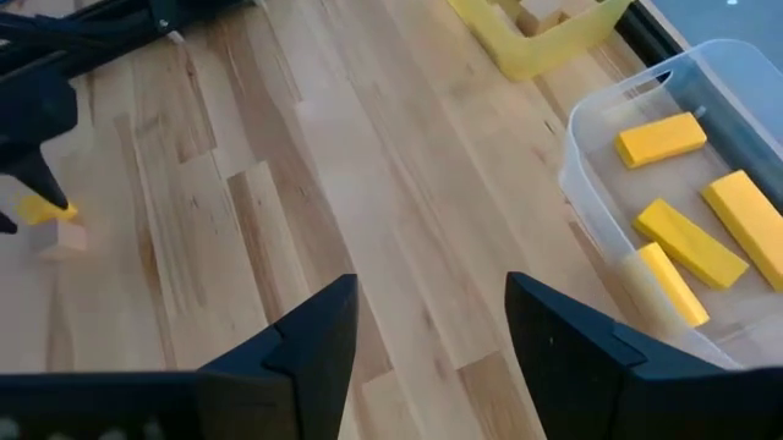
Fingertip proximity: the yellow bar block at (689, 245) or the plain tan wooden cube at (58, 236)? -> the yellow bar block
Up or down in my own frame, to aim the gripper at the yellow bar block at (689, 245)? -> down
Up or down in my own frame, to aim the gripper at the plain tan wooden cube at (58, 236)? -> down
